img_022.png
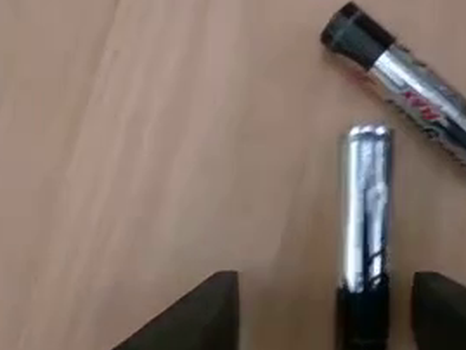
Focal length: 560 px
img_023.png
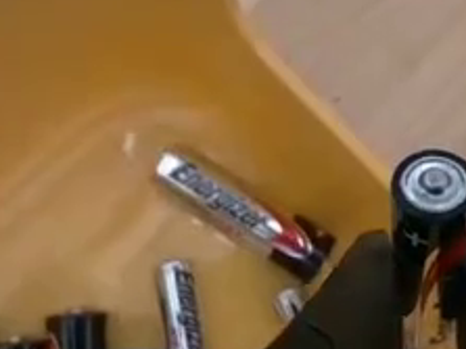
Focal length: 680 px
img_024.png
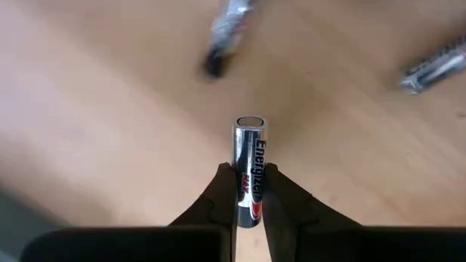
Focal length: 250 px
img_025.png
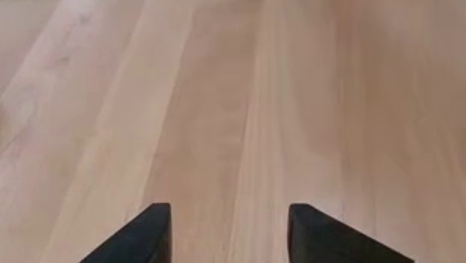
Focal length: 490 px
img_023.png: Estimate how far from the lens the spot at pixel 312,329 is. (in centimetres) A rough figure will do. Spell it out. Seven centimetres.
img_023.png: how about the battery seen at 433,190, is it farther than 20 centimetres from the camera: No.
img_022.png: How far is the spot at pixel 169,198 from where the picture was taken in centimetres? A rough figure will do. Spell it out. Eleven centimetres.
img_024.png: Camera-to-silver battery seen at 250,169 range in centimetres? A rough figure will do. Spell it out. Nine centimetres.
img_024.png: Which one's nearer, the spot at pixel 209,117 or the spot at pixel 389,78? The spot at pixel 389,78.
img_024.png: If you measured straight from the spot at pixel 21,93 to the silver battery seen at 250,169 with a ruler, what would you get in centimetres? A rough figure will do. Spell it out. Fourteen centimetres.
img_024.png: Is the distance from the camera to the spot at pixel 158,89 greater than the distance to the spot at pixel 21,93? No.
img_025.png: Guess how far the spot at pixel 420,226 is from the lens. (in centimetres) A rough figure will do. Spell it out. Nineteen centimetres.
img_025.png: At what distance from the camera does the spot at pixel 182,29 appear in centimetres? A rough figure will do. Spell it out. Thirty-three centimetres.
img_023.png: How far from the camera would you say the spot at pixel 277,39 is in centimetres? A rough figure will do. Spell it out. Twenty centimetres.
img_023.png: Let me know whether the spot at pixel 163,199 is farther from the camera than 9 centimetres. Yes.
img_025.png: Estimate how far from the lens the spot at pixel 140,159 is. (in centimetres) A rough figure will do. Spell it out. Twenty-five centimetres.
